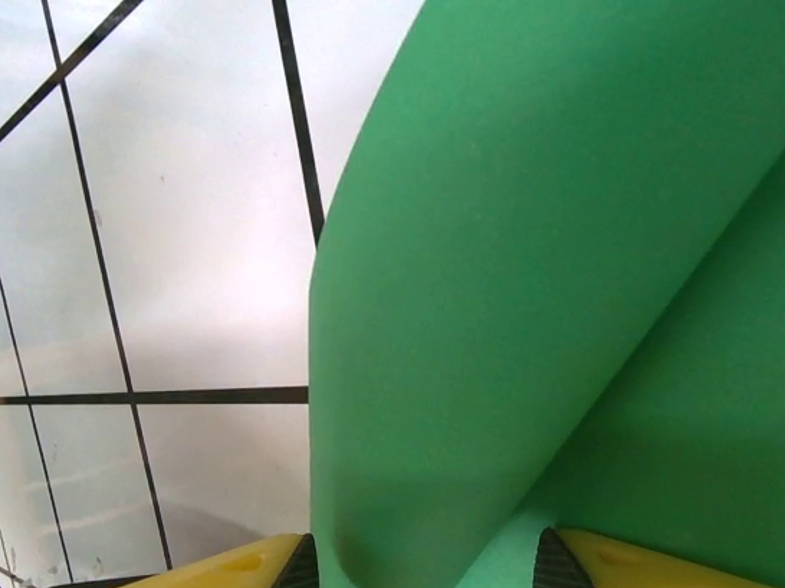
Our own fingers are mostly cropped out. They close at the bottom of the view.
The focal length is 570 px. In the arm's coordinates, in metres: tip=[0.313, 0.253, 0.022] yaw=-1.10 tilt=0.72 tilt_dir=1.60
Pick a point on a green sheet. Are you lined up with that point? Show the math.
Green sheet: pixel (557, 154)
Spot straight below the gripper: (430, 560)
Error right in the picture ~ 0.024 m
Error up in the picture ~ 0.061 m
Picture right, in the arm's axes = (cos(yaw), sin(yaw)) = (cos(-1.10), sin(-1.10)) = (0.454, -0.891)
Picture up, in the arm's axes = (-sin(yaw), cos(yaw)) = (0.891, 0.454)
Move = error right * picture right + error up * picture up = 0.024 * (0.454, -0.891) + 0.061 * (0.891, 0.454) = (0.065, 0.006) m
Target = tip + move = (0.313, 0.253) + (0.065, 0.006) = (0.378, 0.259) m
Length of the move = sqrt(0.065**2 + 0.006**2) = 0.065 m
Lined up (within 0.02 m)? 0.065 >= 0.02, so no
